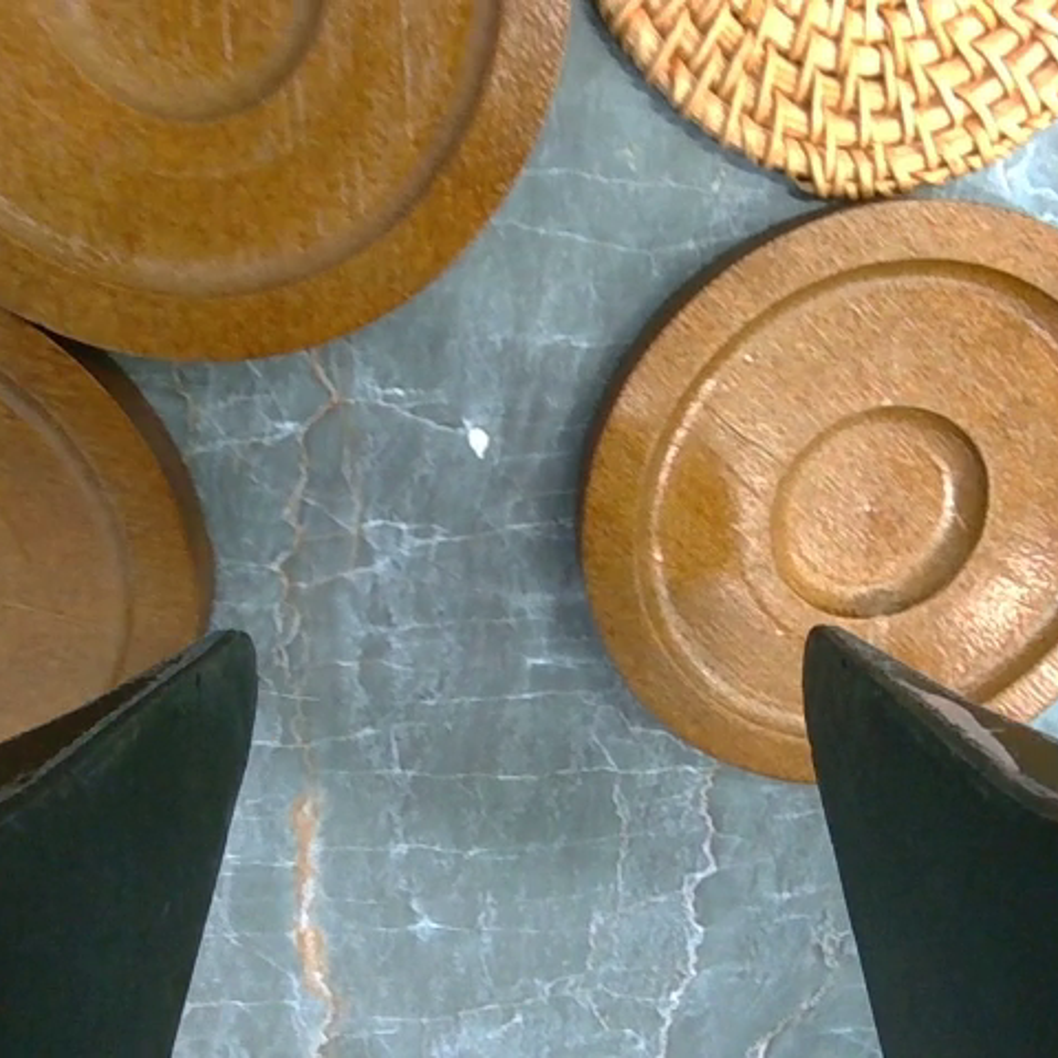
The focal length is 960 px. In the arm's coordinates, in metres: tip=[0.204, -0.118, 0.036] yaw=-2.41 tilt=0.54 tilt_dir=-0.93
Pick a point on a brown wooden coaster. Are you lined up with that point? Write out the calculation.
Brown wooden coaster: at (889, 457)
Where the gripper would land: (517, 577)
Error right in the picture ≈ 0.067 m
Error up in the picture ≈ 0.023 m
Picture right, in the arm's axes = (cos(yaw), sin(yaw)) = (cos(-2.41), sin(-2.41)) = (-0.744, -0.668)
Picture up, in the arm's axes = (-sin(yaw), cos(yaw)) = (0.668, -0.744)
Move = error right * picture right + error up * picture up = 0.067 * (-0.744, -0.668) + 0.023 * (0.668, -0.744) = (-0.034, -0.062) m
Target = tip + move = (0.204, -0.118) + (-0.034, -0.062) = (0.170, -0.180) m
Distance to move = sqrt((-0.034)^2 + (-0.062)^2) = 0.071 m
Lined up (within 0.02 m)? 0.071 >= 0.02, so no
